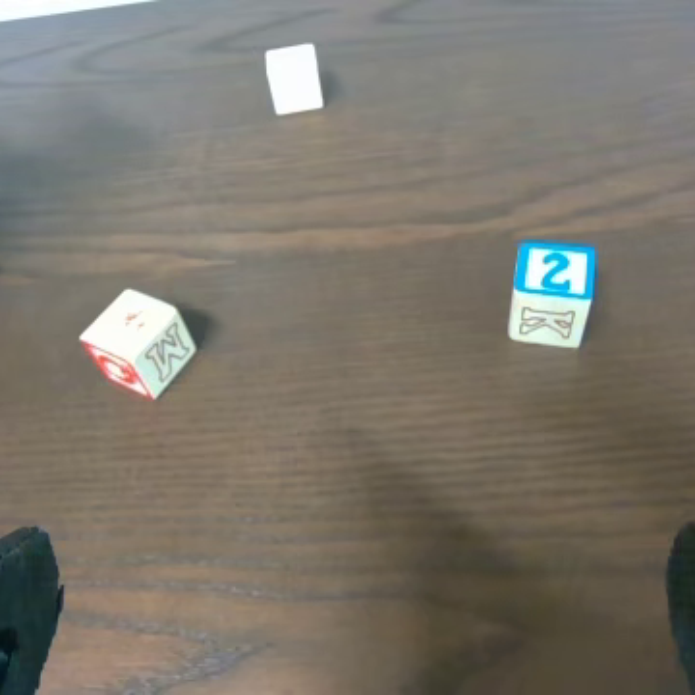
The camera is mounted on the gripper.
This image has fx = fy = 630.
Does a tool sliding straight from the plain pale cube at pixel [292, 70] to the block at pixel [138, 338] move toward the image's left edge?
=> yes
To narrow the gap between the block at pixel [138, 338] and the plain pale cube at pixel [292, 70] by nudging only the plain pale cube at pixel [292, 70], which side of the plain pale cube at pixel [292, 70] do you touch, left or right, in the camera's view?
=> right
